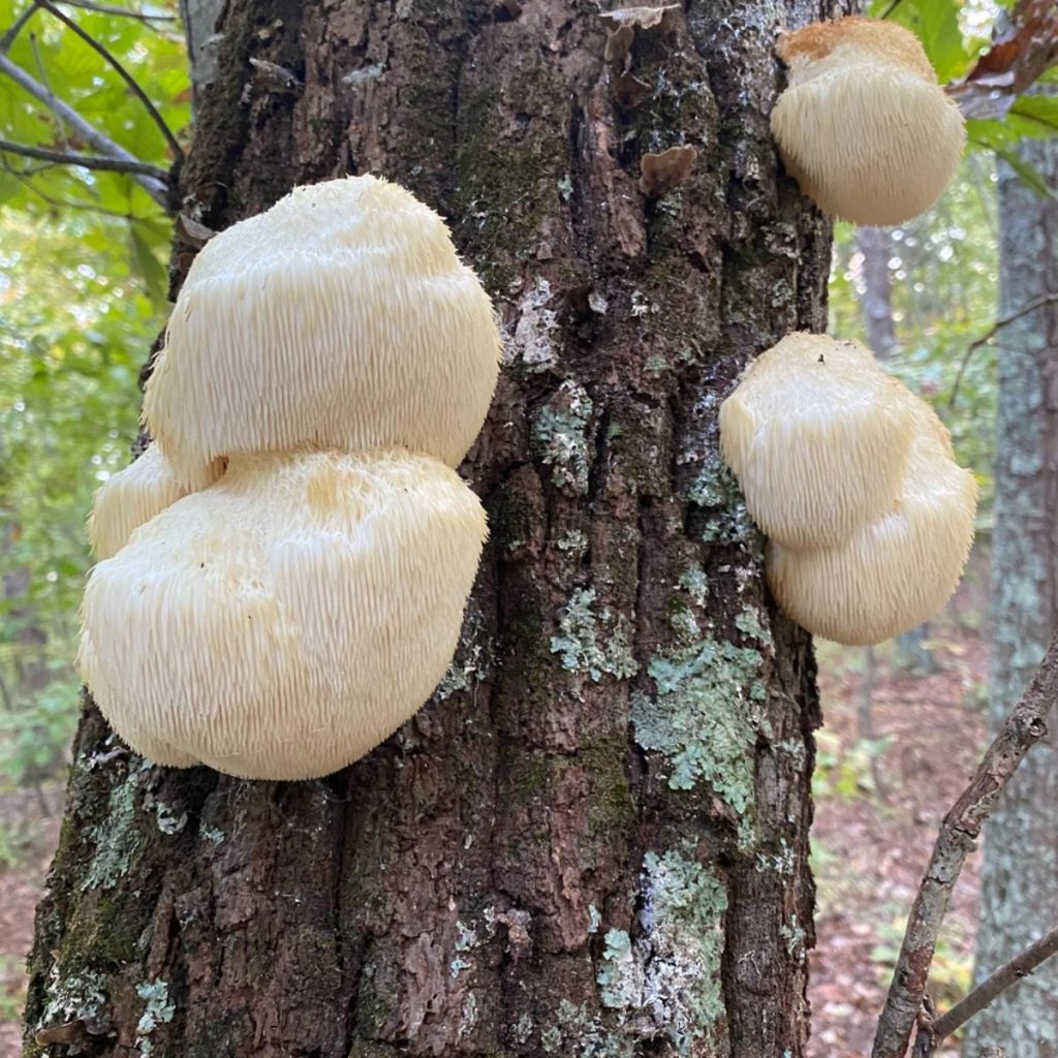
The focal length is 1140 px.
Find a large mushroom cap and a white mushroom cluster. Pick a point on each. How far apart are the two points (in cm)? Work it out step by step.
Large mushroom cap: at (282, 613), depth ≈ 48.1 cm
White mushroom cluster: at (299, 490), depth ≈ 51.1 cm
Difference in the image plane ≈ 5.3 cm
Depth difference = 51.1 - 48.1 = 3.0 cm
Total distance = sqrt(difference in the image plane^2 + depth difference^2) = sqrt(5.3^2 + 3.0^2) = 6.1 cm
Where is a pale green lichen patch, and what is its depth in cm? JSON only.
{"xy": [704, 717], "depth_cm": 60.6}
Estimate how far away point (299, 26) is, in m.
0.70
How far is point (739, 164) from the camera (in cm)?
69.5
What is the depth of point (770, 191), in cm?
70.4
